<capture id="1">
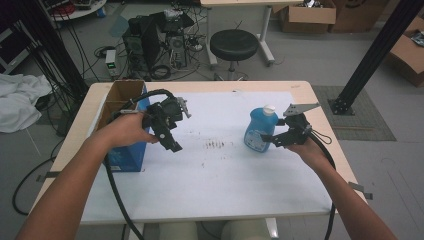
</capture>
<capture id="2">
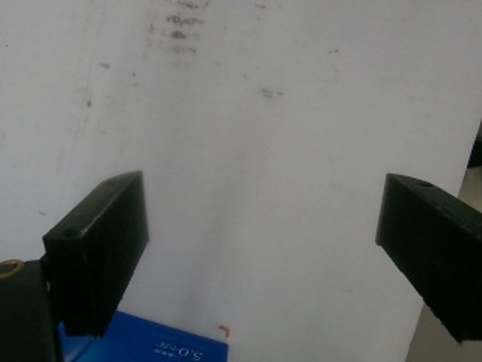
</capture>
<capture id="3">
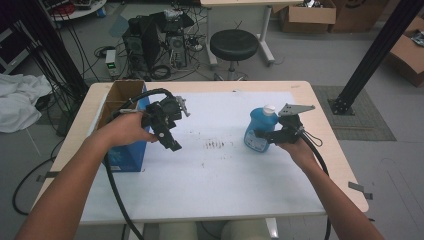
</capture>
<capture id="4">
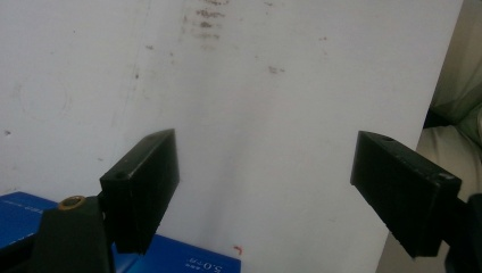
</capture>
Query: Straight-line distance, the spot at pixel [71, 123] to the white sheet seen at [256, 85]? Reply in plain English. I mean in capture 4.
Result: Best guess: 19.4 centimeters.
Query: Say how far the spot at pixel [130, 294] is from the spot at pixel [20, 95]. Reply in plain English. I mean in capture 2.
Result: Looks like 17.8 centimeters.
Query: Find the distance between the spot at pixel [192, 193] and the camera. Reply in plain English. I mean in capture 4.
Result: That's 25.4 centimeters.
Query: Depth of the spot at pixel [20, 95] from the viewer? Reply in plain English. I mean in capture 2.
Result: That's 24.7 centimeters.
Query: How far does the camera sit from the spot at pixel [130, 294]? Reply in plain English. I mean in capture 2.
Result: Approximately 25.6 centimeters.
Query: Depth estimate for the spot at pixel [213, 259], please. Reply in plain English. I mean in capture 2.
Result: Somewhere near 25.5 centimeters.
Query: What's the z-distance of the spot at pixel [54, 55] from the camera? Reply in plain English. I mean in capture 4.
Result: That's 24.9 centimeters.
